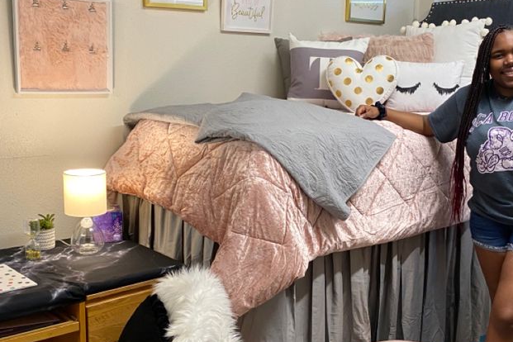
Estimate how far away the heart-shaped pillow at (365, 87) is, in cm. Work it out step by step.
Opposite edges: (325, 80), (396, 80)
Physical size: about 29.9 cm
Size in pixels = 396 - 325 = 71 px
Focal length: about 640 px
Distance from the camera = focal length * physical size / size in pixels = 640 * 29.9 / 71 = 269.5 cm
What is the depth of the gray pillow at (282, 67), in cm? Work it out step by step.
Opposite edges: (277, 37), (286, 98)
Physical size: about 29.5 cm
Size in pixels = sqrt((286 - 277)^2 + (98 - 37)^2) = 62 px
Distance from the camera = focal length * physical size / size in pixels = 640 * 29.5 / 62 = 304.5 cm
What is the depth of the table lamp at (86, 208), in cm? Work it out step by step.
Opposite edges: (83, 168), (87, 254)
Physical size: about 28.8 cm
Size in pixels = sqrt((87 - 83)^2 + (254 - 168)^2) = 86 px
Distance from the camera = focal length * physical size / size in pixels = 640 * 28.8 / 86 = 214.3 cm
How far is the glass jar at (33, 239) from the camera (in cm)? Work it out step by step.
Opposite edges: (32, 219), (32, 260)
Physical size: about 13.8 cm
Size in pixels = 260 - 219 = 41 px
Distance from the camera = focal length * physical size / size in pixels = 640 * 13.8 / 41 = 215.4 cm
